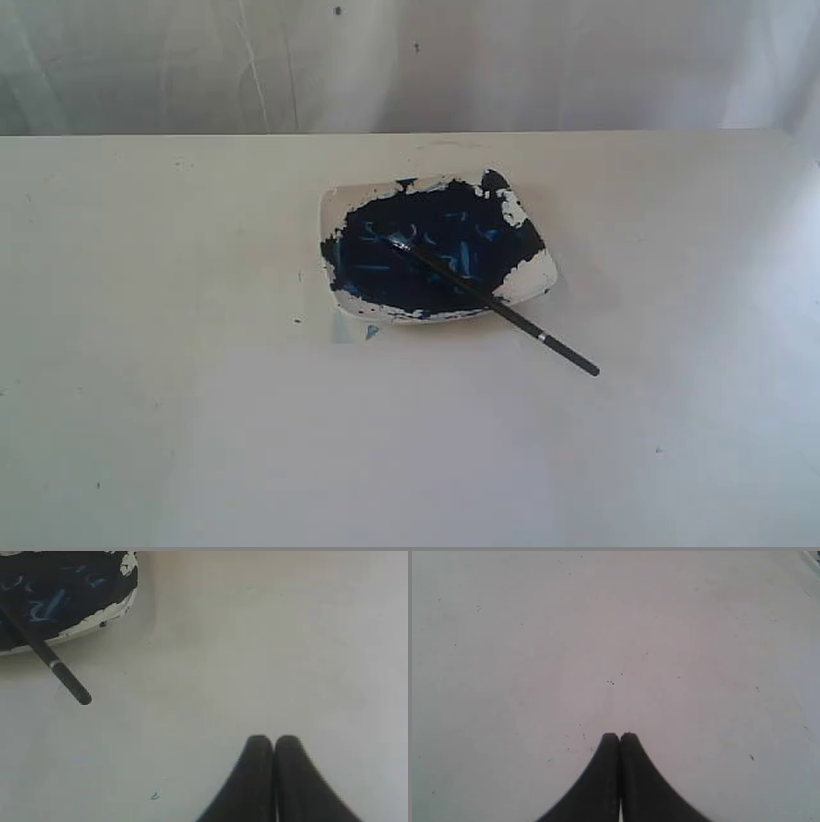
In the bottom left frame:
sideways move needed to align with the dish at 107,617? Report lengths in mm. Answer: left by 143mm
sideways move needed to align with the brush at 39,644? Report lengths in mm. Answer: left by 192mm
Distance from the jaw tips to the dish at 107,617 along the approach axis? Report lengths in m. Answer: 0.307m
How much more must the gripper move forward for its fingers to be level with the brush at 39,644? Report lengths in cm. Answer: 27.4cm
